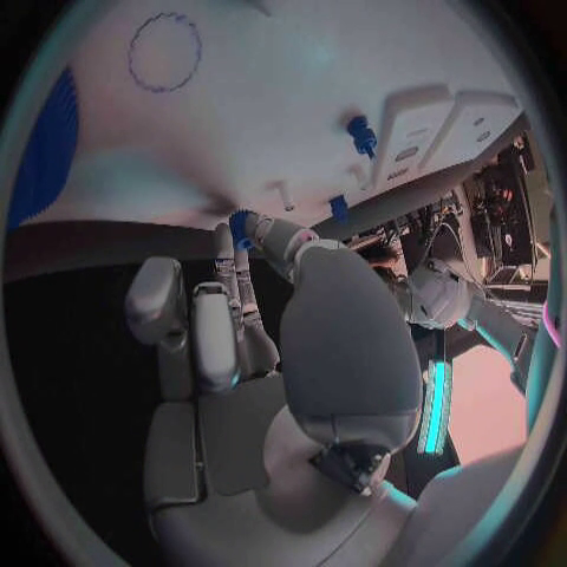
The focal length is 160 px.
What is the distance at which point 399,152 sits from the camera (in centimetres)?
9.8

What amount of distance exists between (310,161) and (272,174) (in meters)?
0.030

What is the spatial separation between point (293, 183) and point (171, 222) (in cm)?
10.6

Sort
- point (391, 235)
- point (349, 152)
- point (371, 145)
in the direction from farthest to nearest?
1. point (391, 235)
2. point (349, 152)
3. point (371, 145)

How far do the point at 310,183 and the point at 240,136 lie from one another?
8.6 centimetres

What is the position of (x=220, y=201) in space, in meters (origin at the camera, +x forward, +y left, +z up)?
(0.114, 0.046, 0.052)

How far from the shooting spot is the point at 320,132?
8.1 centimetres

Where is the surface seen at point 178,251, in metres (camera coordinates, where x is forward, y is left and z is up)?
(0.182, 0.130, 0.034)

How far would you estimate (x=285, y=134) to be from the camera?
7.6cm

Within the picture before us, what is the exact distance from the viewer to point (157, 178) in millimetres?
66

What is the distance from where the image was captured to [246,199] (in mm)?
126

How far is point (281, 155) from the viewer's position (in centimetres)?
9.2

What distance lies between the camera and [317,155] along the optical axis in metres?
0.101

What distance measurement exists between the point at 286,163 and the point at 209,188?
55 mm

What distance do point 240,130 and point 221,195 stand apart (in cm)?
5.1

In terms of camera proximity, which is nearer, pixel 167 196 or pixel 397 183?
pixel 167 196

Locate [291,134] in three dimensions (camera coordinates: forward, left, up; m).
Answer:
(0.077, -0.007, 0.069)

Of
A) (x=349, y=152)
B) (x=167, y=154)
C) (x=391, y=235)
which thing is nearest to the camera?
(x=167, y=154)

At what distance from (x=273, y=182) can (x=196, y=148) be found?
6.7 centimetres

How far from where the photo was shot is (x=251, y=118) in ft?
0.198

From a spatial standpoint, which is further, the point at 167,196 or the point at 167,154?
the point at 167,196

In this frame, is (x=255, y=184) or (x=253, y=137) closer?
(x=253, y=137)

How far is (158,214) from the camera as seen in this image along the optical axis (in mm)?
91
